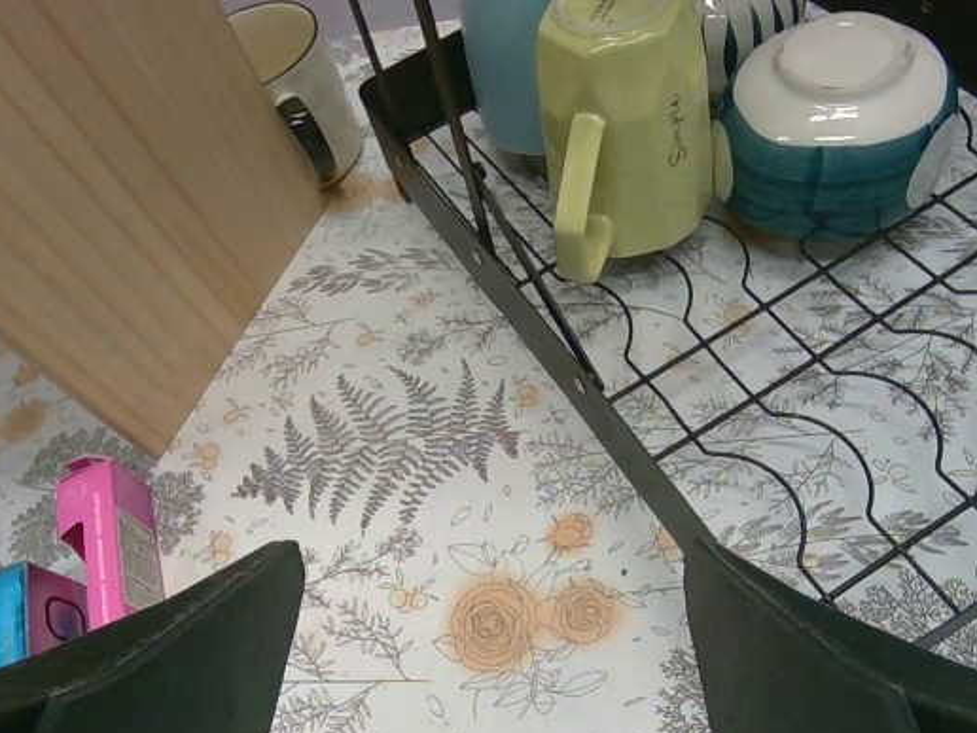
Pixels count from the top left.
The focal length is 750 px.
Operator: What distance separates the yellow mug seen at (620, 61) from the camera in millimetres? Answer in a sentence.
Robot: The photo places the yellow mug seen at (620, 61) at a depth of 302 mm.
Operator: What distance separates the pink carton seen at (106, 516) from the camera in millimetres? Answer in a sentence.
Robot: The photo places the pink carton seen at (106, 516) at a depth of 363 mm.
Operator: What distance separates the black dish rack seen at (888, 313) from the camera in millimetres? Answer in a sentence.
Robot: The photo places the black dish rack seen at (888, 313) at a depth of 356 mm.
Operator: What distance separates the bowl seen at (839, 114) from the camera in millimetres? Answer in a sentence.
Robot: The photo places the bowl seen at (839, 114) at a depth of 327 mm.
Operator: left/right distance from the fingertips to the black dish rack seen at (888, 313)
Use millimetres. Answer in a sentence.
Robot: The lateral offset of the black dish rack seen at (888, 313) from the gripper fingertips is 190 mm to the right.
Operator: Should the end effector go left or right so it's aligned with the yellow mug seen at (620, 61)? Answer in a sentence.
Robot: In the photo, the yellow mug seen at (620, 61) is found to the right of the gripper.
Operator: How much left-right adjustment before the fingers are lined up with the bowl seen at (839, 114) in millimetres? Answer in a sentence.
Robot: The horizontal offset in the image from the tool tip to the bowl seen at (839, 114) is 152 mm to the right.
